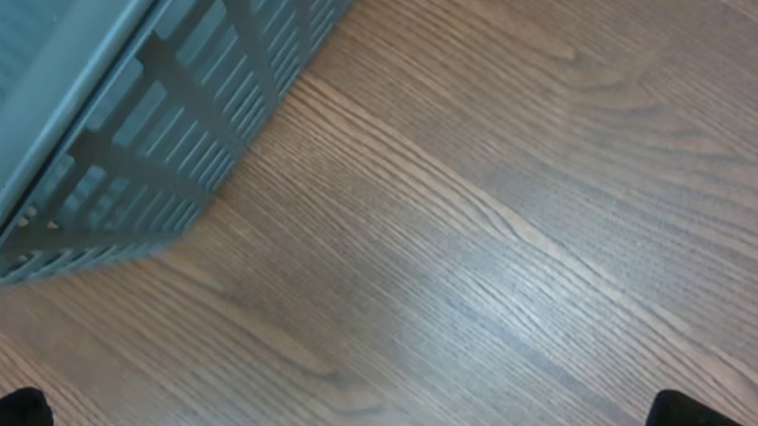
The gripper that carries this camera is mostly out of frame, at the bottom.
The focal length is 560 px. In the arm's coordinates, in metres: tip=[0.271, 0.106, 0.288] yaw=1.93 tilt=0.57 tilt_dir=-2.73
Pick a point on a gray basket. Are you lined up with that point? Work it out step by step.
Gray basket: pixel (54, 135)
Going straight down, the gripper lands at: (350, 322)
Offset right in the picture ≈ -0.071 m
Offset up in the picture ≈ 0.060 m
Picture right, in the arm's axes = (cos(yaw), sin(yaw)) = (cos(1.93), sin(1.93)) = (-0.352, 0.936)
Picture up, in the arm's axes = (-sin(yaw), cos(yaw)) = (-0.936, -0.352)
Move = offset right × picture right + offset up × picture up = -0.071 × (-0.352, 0.936) + 0.060 × (-0.936, -0.352) = (-0.031, -0.088) m
Target = tip + move = (0.271, 0.106) + (-0.031, -0.088) = (0.240, 0.018) m
Length of the move = √((-0.031)² + (-0.088)²) = 0.093 m
Lined up (within 0.02 m)? 0.093 ≥ 0.02, so no
